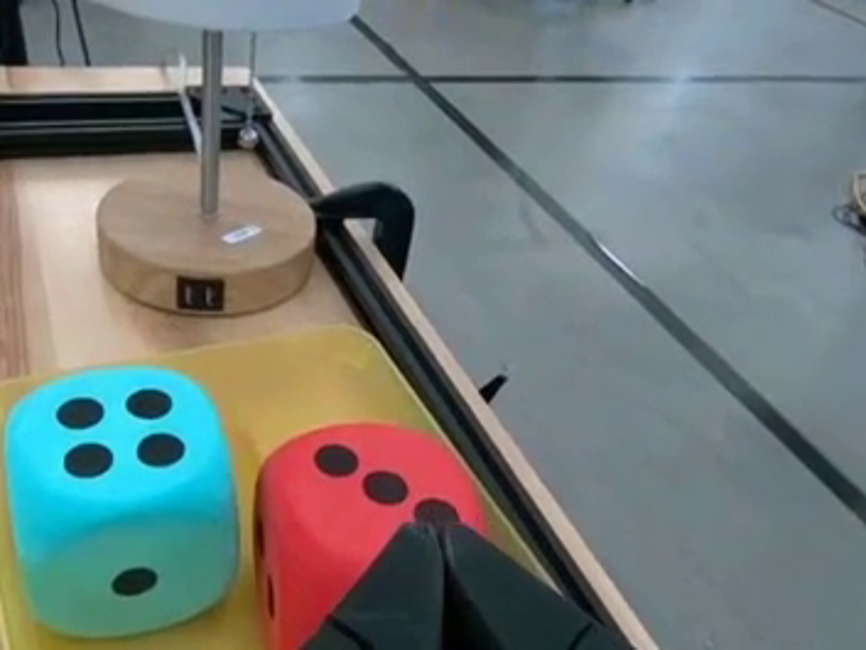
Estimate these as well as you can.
To bring the red die seen at (361, 477) toward the cyan die seen at (116, 437), should the gripper drag it leftward in the image? yes
Moving sideways at a steady speed, the yellow tray seen at (300, 381) would exit the picture slowest by heading which way, left or right? right
If this photo were mirrored side-to-side, on which side of centre would the yellow tray seen at (300, 381) be: right or left? right
If you cut out the cyan die seen at (116, 437) and the red die seen at (361, 477) and pasted them in a row keeping their left-to-right order, which would be leftmost, the red die seen at (361, 477) or the cyan die seen at (116, 437)? the cyan die
